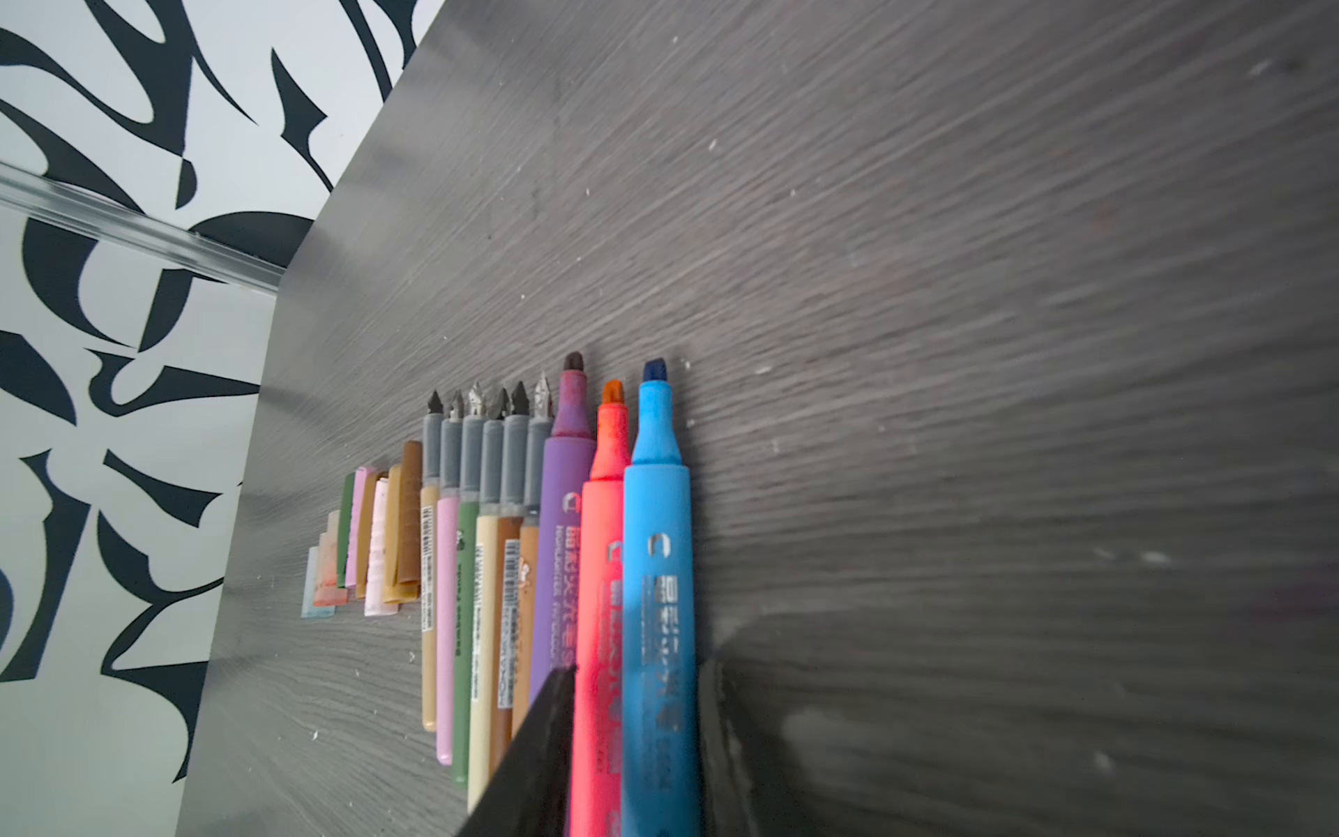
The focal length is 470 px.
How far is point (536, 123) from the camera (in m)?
0.20
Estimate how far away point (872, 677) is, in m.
0.08
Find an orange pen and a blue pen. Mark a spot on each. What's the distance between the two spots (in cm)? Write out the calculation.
Orange pen: at (597, 727), depth ≈ 9.8 cm
Blue pen: at (662, 797), depth ≈ 8.7 cm
Gap in the image plane ≈ 1.4 cm
Depth gap = 9.8 - 8.7 = 1.1 cm
Total distance = sqrt(gap in the image plane^2 + depth gap^2) = sqrt(1.4^2 + 1.1^2) = 1.8 cm
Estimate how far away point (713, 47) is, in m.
0.14
